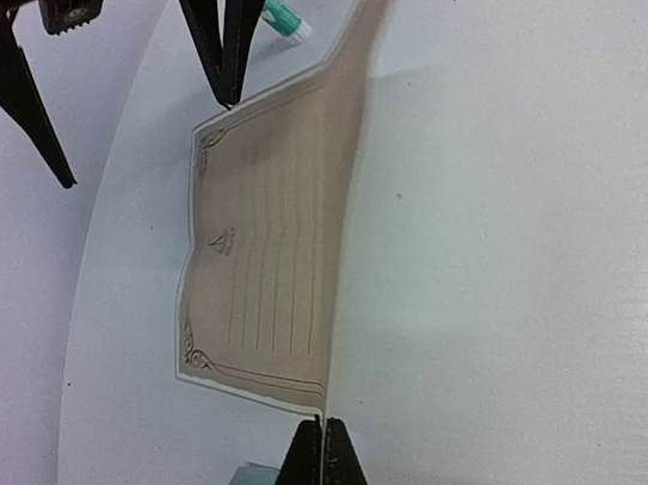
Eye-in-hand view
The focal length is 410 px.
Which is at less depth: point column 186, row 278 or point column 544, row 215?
point column 544, row 215

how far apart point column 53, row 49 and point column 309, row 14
about 0.352 m

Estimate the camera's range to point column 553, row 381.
about 0.133 m

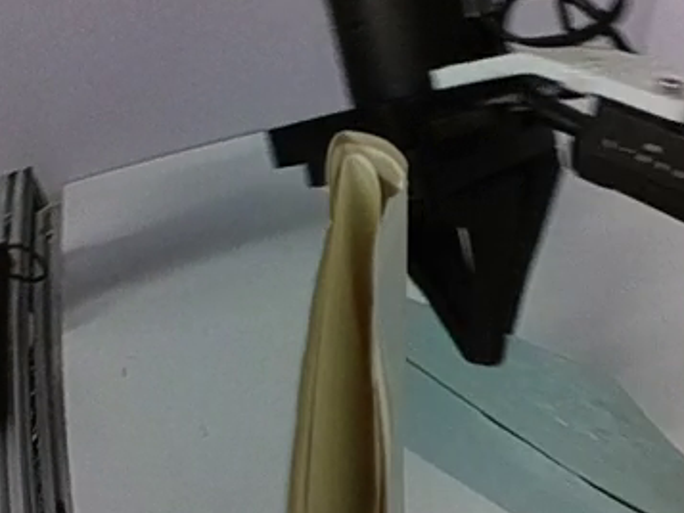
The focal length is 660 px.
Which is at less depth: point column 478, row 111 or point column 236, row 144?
point column 478, row 111

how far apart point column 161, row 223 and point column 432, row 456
about 0.343 m

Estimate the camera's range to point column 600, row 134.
about 0.155 m

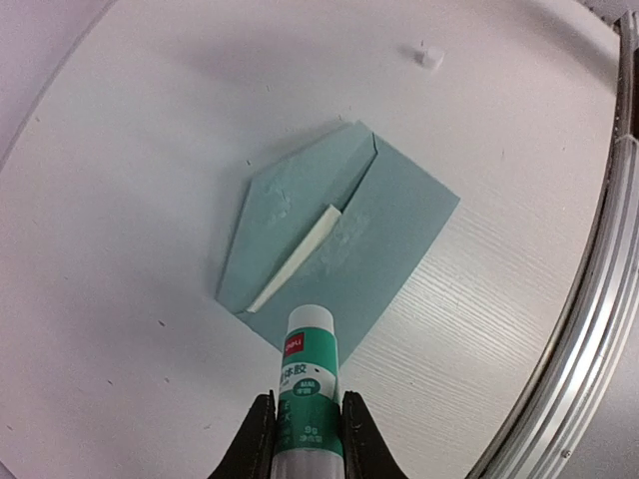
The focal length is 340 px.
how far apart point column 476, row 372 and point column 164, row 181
about 0.372 m

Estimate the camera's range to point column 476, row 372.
about 0.294 m

